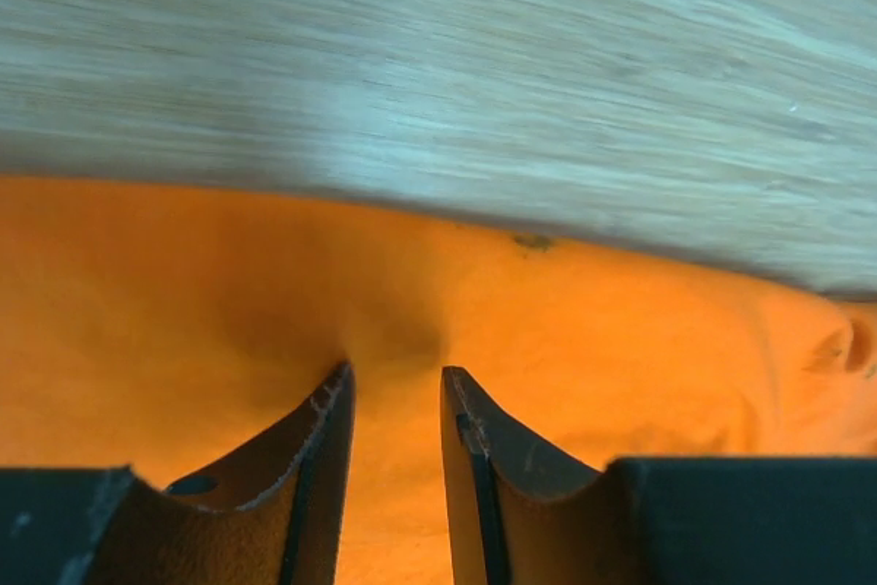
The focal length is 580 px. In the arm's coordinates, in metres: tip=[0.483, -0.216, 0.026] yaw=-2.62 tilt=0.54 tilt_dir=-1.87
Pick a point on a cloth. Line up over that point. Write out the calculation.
Cloth: pixel (138, 325)
Where the gripper would land: (391, 364)
Offset right in the image ≈ -0.057 m
Offset up in the image ≈ 0.026 m
Image right, in the arm's axes = (cos(yaw), sin(yaw)) = (cos(-2.62), sin(-2.62)) = (-0.867, -0.498)
Image up, in the arm's axes = (-sin(yaw), cos(yaw)) = (0.498, -0.867)
Move = offset right × image right + offset up × image up = -0.057 × (-0.867, -0.498) + 0.026 × (0.498, -0.867) = (0.062, 0.006) m
New position = tip + move = (0.483, -0.216) + (0.062, 0.006) = (0.545, -0.210) m
Length of the move = √(0.062² + 0.006²) = 0.062 m
Lined up to begin with (within 0.02 m)? 0.062 ≥ 0.02, so no
